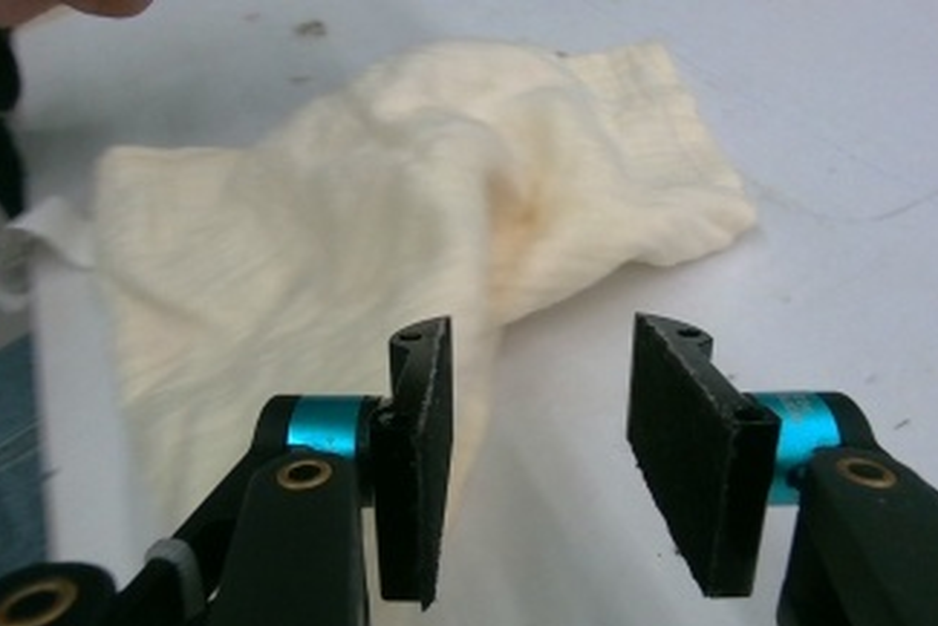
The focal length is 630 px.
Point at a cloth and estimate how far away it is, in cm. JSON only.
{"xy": [503, 168], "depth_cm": 19.5}
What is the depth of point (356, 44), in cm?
34.2
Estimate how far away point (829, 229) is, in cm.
21.1
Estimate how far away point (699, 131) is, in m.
0.246
